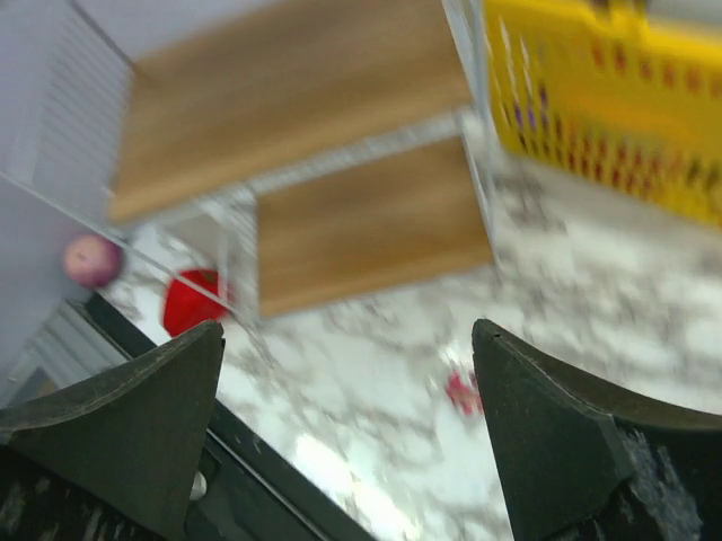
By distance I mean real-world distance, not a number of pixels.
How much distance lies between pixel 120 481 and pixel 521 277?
45.5cm

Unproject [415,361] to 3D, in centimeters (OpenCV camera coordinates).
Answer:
(5.6, 9.6, 48.4)

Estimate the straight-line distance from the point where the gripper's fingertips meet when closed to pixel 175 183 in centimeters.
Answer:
24.8

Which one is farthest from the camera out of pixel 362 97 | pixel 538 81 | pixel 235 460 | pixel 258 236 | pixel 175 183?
pixel 258 236

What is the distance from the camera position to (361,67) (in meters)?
0.318

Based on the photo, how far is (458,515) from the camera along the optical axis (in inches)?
16.42

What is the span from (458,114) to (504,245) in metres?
0.254

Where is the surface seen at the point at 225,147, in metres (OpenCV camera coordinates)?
(-0.105, -0.095, 0.333)

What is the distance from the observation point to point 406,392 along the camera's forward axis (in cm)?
47.4

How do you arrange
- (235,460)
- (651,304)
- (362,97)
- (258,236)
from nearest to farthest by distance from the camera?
1. (362,97)
2. (651,304)
3. (235,460)
4. (258,236)

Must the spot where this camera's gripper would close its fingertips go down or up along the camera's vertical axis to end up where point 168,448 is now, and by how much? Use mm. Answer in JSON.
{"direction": "down", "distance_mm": 23}

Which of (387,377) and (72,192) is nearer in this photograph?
(387,377)

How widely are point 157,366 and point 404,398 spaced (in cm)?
39.8

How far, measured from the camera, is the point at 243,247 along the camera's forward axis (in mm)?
614

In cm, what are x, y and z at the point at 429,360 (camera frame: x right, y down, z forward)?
(7.0, 9.4, 48.0)

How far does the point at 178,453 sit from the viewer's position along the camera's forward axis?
4.42 inches

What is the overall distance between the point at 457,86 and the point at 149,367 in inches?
10.11

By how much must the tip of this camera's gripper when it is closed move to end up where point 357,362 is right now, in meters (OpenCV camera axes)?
(-0.002, 0.082, 0.355)

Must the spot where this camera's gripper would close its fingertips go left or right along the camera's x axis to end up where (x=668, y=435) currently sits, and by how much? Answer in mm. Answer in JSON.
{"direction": "right", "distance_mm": 44}

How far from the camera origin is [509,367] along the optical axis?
110mm

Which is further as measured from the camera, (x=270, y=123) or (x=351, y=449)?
(x=351, y=449)

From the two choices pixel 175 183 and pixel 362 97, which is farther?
pixel 175 183

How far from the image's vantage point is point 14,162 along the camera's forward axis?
54.4cm

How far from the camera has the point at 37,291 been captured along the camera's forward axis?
2.114 ft

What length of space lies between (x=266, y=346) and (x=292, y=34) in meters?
0.347

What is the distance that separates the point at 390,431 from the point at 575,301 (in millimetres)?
235

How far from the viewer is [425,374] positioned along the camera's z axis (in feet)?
1.560
